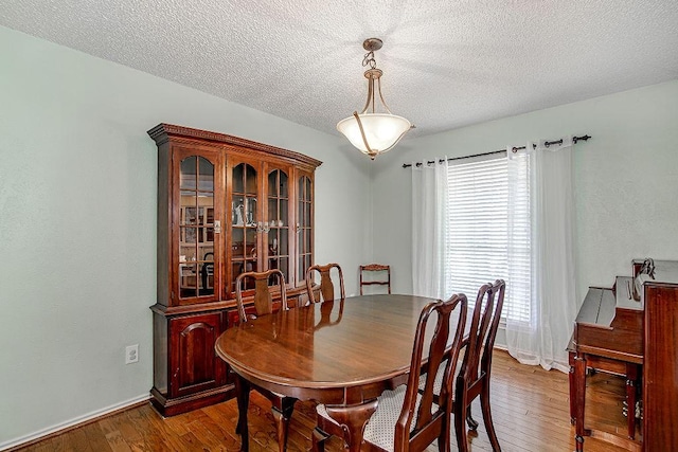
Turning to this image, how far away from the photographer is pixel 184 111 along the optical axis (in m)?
2.79

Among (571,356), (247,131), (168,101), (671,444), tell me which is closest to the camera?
(671,444)

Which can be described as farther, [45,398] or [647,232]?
[647,232]

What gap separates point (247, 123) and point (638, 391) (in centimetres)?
381

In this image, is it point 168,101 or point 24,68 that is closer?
point 24,68

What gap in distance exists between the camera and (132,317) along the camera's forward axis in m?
2.46

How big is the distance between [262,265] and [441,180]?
7.85ft

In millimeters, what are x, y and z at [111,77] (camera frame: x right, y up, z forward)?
(-1656, 1081, 2393)

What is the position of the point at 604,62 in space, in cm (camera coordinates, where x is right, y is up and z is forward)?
(195, 120, 241)

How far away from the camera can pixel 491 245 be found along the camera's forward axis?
3646mm

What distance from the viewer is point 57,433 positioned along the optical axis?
210 centimetres

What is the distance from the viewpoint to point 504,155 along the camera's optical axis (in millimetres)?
3541

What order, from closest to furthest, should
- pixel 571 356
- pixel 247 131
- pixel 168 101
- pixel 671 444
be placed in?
pixel 671 444 < pixel 571 356 < pixel 168 101 < pixel 247 131

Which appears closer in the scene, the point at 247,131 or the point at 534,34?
the point at 534,34

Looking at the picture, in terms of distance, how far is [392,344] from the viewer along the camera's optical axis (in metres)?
1.61

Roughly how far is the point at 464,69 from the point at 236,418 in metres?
3.05

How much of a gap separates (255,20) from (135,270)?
195 centimetres

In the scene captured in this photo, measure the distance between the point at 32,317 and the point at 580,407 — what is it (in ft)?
10.9

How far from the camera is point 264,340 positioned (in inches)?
65.1

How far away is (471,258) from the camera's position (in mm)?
3783

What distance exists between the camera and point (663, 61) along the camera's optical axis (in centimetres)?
241

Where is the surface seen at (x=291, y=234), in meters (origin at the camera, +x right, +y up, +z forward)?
(-0.45, -0.08, 3.15)

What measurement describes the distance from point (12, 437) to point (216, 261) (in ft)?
5.03
